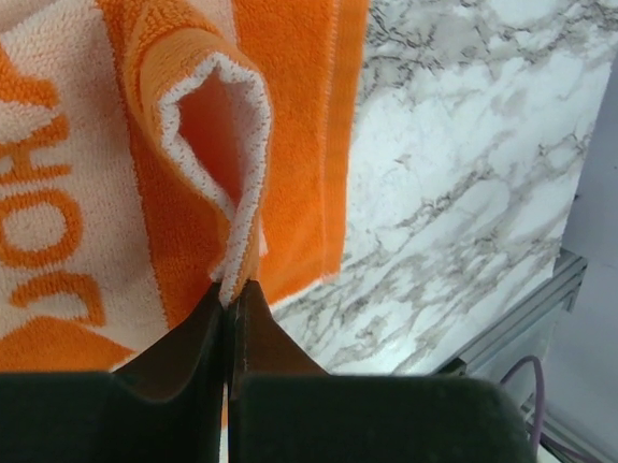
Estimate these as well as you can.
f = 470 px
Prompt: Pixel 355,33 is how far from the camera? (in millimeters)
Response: 197 millimeters

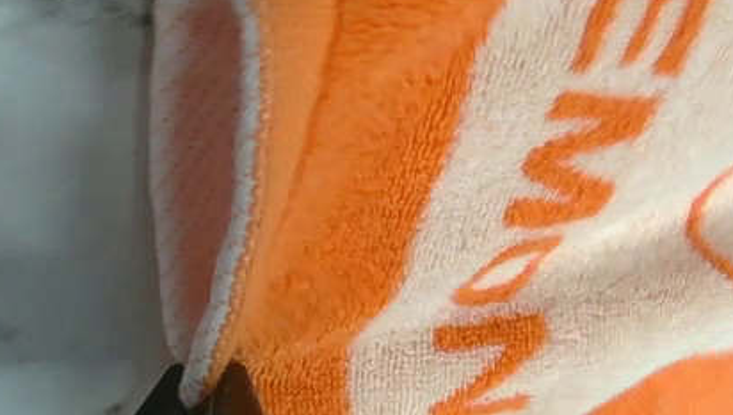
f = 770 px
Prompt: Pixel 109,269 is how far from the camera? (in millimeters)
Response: 135 millimeters

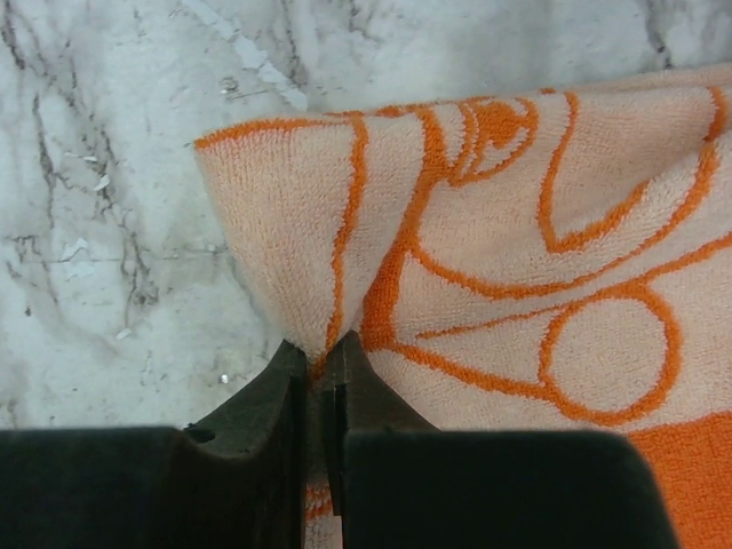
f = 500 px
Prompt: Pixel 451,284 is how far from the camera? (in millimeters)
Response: 157 millimeters

